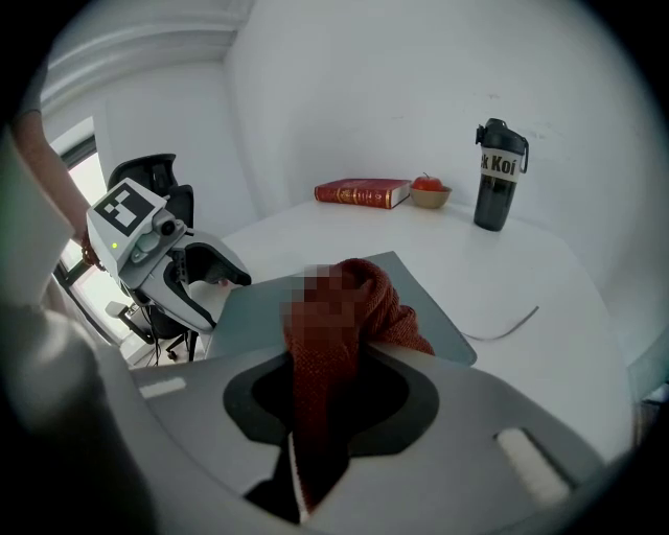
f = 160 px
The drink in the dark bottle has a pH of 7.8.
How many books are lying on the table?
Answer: There is one book on the table.
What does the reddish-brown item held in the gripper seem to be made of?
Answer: It seems to be made of soft, textured fabric.
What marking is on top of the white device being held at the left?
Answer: A black and white square marker
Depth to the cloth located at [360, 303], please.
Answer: 10.1 centimetres.
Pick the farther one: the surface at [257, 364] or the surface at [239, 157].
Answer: The surface at [239, 157].
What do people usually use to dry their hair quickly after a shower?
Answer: A hair dryer
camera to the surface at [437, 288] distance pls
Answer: 16.0 centimetres.
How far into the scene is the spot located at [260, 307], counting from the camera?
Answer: 15.9 centimetres.
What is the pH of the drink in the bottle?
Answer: 7.8
